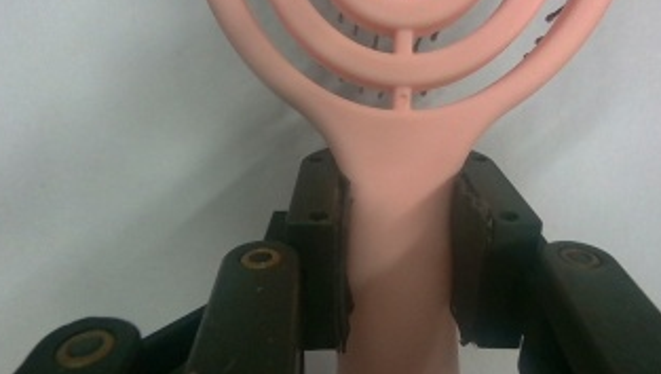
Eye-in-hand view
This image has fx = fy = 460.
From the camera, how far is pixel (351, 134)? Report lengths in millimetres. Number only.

74

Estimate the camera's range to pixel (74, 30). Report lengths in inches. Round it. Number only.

5

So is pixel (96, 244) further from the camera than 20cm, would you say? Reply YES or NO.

NO

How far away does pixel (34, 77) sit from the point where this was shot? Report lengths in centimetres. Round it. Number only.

13

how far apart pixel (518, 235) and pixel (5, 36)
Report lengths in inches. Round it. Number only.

6

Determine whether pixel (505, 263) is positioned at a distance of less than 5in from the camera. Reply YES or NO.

YES

